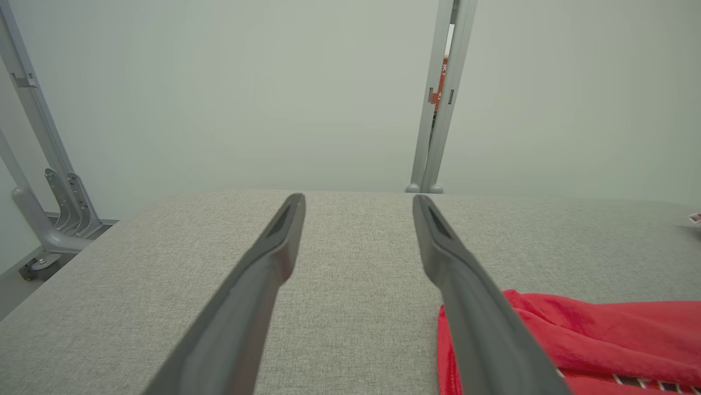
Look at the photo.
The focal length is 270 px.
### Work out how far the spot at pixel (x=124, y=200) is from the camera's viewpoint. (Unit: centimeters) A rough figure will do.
It's 79 centimeters away.

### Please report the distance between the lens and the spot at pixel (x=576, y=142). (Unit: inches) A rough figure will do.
About 28 inches from the camera.

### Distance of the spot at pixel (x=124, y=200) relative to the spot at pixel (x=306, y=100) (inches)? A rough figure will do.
Estimated: 25 inches.

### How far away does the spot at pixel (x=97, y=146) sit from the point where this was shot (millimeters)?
That's 705 millimeters.

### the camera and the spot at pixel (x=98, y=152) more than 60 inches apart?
No.

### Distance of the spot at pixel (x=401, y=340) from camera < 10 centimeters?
No.

